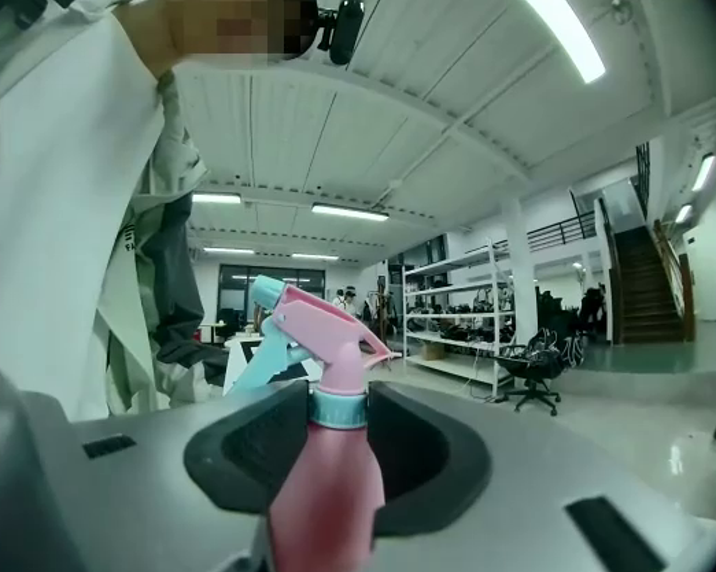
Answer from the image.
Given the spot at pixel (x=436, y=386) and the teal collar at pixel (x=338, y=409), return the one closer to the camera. teal collar at pixel (x=338, y=409)
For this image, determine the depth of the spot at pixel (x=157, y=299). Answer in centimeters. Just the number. 35.9
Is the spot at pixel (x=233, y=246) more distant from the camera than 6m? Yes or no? no
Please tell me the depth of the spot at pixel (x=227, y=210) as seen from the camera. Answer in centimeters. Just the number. 302.0
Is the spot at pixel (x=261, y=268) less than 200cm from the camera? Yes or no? no
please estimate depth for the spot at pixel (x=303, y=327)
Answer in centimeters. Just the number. 10.5
